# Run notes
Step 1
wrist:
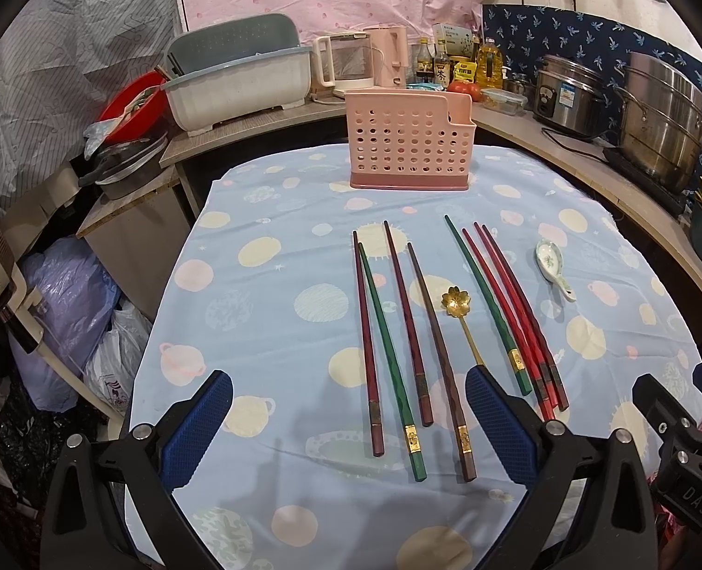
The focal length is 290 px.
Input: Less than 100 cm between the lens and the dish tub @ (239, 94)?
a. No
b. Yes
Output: b. Yes
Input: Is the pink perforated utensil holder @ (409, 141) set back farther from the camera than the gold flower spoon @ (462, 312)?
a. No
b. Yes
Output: b. Yes
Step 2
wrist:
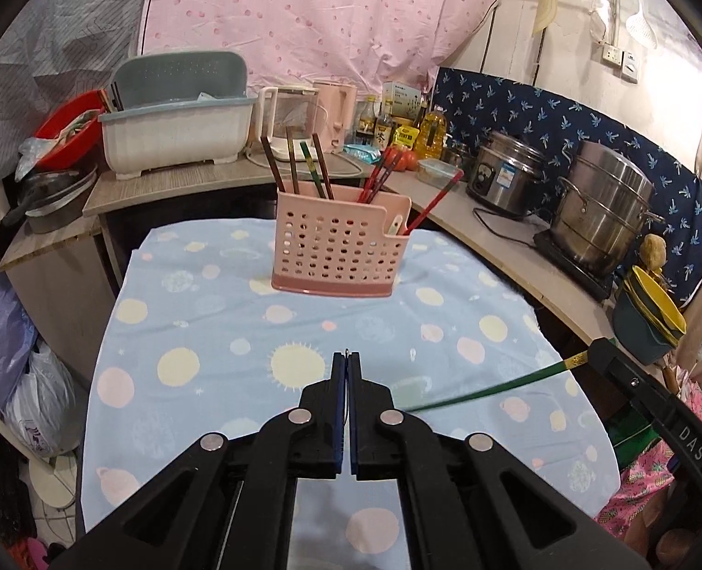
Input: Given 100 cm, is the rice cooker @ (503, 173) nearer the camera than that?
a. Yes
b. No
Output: a. Yes
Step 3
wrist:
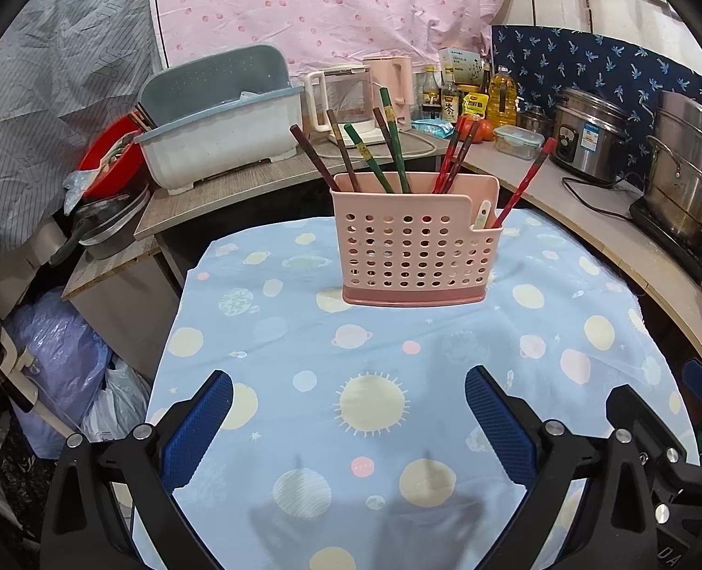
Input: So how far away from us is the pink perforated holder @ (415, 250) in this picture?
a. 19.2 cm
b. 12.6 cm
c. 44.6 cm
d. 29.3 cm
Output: d. 29.3 cm
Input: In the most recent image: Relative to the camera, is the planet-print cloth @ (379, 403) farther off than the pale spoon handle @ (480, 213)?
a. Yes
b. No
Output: b. No
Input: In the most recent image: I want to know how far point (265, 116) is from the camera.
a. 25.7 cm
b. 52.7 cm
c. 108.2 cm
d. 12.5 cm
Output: b. 52.7 cm
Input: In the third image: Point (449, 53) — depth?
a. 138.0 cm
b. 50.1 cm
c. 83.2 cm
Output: c. 83.2 cm
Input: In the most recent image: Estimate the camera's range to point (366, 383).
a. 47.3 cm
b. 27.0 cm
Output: b. 27.0 cm
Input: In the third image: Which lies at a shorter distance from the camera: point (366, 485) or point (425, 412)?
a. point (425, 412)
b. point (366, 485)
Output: b. point (366, 485)
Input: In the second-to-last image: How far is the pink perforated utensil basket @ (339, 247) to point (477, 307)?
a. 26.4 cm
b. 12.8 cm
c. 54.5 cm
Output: a. 26.4 cm
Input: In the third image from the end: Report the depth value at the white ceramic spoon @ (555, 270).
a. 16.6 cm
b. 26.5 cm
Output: b. 26.5 cm
